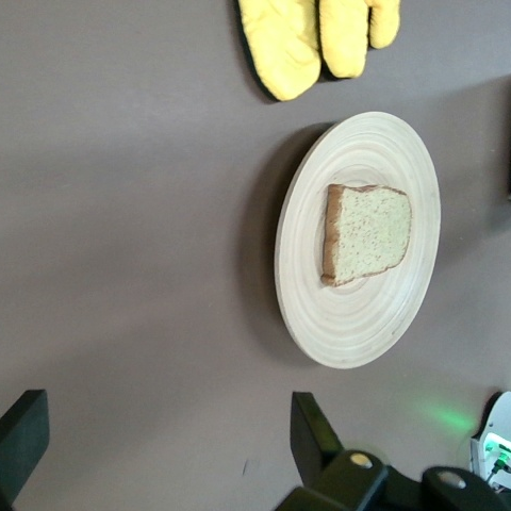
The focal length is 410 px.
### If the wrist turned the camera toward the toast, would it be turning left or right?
right

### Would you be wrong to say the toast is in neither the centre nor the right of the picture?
yes

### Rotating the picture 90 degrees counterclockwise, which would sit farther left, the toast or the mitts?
the mitts

